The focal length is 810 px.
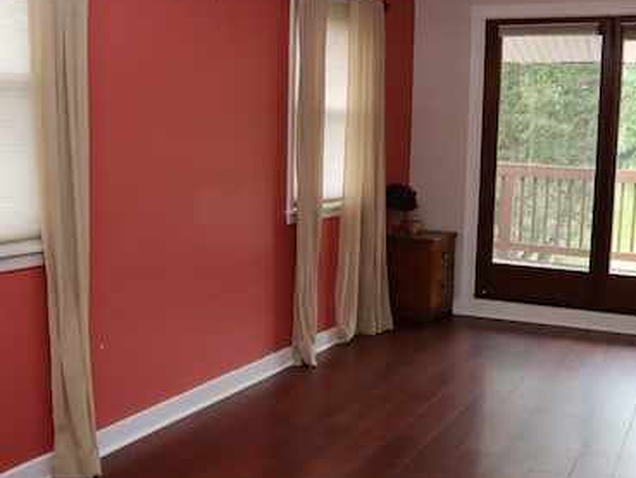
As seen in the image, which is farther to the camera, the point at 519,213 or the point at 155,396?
the point at 519,213

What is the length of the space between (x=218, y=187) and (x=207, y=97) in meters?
0.39

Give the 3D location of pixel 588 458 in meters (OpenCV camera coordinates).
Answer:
(1.03, 0.83, 3.03)

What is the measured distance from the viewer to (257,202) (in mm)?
3874

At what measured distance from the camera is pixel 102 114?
2.91 metres

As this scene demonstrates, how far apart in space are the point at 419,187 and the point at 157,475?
3.21m

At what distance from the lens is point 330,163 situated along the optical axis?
450 centimetres

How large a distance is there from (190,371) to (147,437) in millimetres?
378

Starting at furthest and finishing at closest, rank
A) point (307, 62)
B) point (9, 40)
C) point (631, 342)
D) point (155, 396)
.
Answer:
point (631, 342)
point (307, 62)
point (155, 396)
point (9, 40)

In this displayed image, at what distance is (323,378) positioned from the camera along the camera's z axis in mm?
3979

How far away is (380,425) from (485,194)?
2.47 meters

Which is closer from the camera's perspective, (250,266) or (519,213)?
(250,266)

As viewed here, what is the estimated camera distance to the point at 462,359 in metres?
4.36

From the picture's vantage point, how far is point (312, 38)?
13.2ft

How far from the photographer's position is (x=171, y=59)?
127 inches

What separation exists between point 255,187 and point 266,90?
462 mm

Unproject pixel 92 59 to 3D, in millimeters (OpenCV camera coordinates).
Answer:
(-782, -622, 2848)

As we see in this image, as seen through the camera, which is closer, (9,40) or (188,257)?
(9,40)

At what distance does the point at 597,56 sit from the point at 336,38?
1721 mm

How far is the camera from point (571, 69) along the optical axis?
5048 mm

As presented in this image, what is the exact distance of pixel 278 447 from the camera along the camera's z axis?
311 cm

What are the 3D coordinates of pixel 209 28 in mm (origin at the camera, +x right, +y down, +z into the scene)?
(-456, -886, 3430)

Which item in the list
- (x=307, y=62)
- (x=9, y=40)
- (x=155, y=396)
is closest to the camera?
(x=9, y=40)
